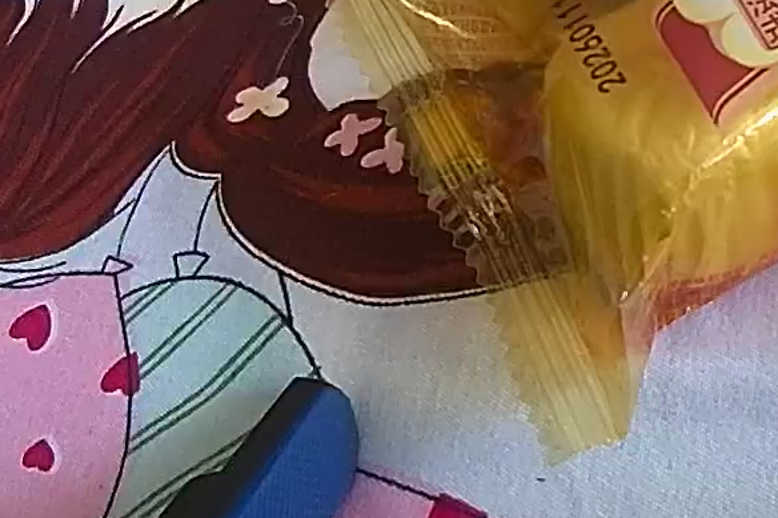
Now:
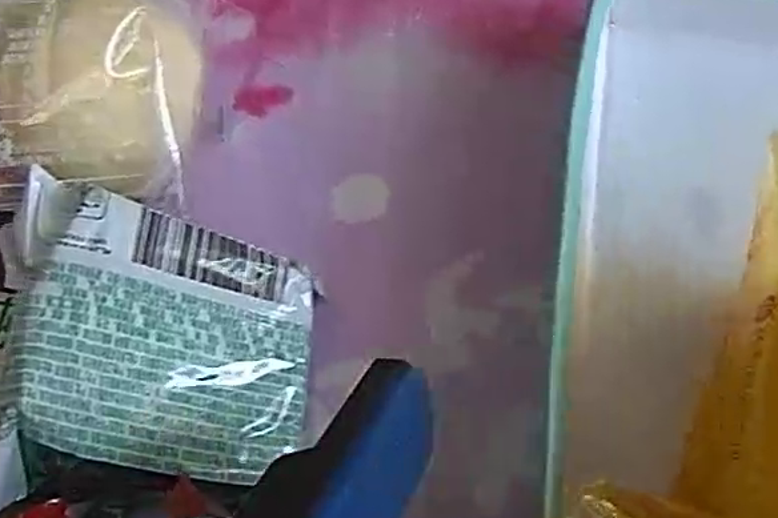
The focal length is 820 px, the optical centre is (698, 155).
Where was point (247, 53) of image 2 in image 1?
out of view
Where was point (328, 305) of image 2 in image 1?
out of view
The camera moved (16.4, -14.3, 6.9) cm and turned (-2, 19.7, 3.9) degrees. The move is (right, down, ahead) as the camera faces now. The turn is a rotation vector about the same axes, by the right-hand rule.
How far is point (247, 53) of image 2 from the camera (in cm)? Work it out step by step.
Match in image 1: out of view, so can't triangulate
Depth ≈ 20.2 cm
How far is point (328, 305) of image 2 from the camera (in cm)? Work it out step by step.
Match in image 1: out of view, so can't triangulate
Depth ≈ 16.6 cm
